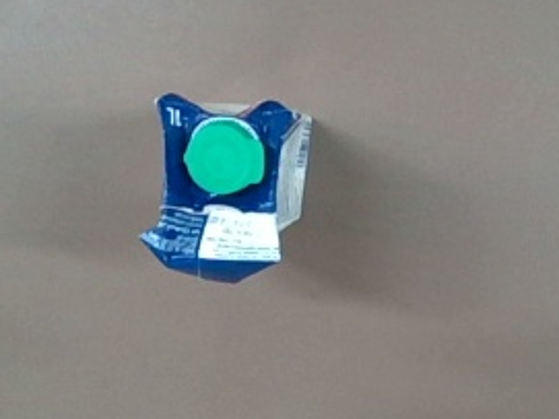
- Does the round green screw cap seen at (225, 151) fit in 0.01 metres of space side to side?
(a) Yes (b) No
- b
- At what distance from the camera does the round green screw cap seen at (225, 151) appear?
(a) 0.207 metres (b) 0.570 metres (c) 0.343 metres (d) 0.124 metres
- c
